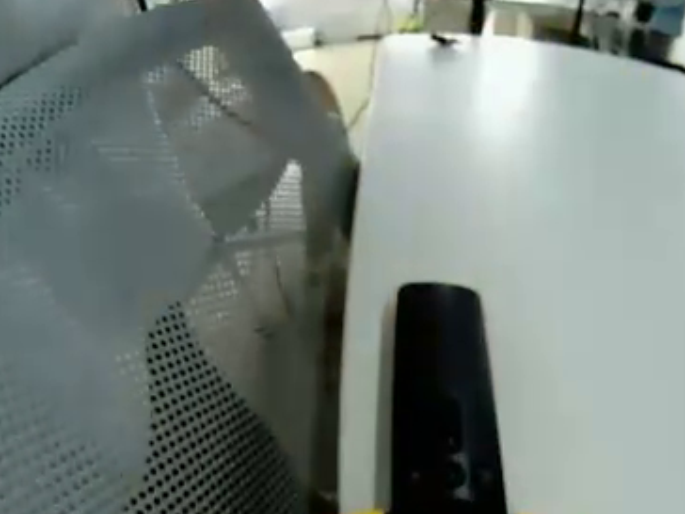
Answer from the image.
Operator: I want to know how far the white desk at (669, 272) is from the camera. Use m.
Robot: 0.168
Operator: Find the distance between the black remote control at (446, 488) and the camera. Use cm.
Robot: 9.7
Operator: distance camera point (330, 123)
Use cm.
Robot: 26.9
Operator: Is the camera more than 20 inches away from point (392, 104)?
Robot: Nope.
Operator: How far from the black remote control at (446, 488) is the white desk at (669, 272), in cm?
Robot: 18.0
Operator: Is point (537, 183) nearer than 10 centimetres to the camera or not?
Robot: Nope.
